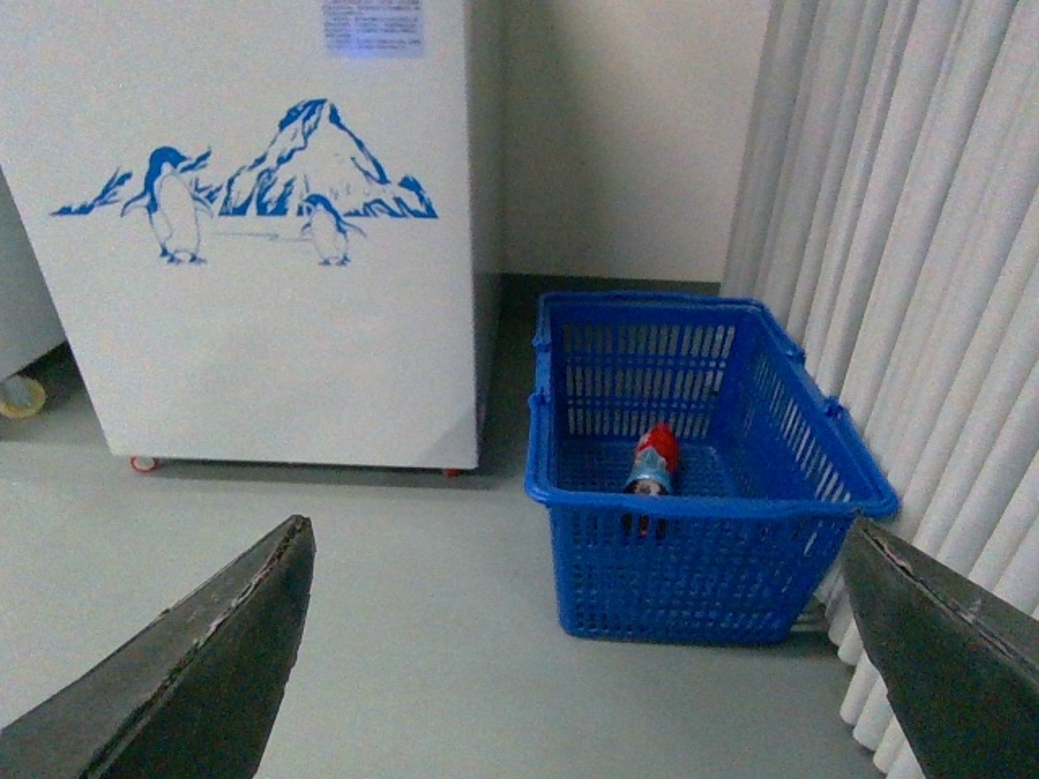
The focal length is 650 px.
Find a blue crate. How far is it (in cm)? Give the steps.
Position in the image: (715, 537)
Edges: (527, 464), (882, 474)
Apparent size = sqrt((882 - 527)^2 + (474 - 464)^2) = 355 px
Actual size: about 33.7 cm
Distance from the camera = focal length * actual size / apparent size = 650 * 33.7 / 355 = 61.7 cm
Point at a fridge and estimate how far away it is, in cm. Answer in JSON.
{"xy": [245, 244], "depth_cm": 73.9}
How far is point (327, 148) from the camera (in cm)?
68.2
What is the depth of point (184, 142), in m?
0.681
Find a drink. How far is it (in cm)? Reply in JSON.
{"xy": [653, 460], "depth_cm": 91.7}
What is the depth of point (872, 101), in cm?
60.7
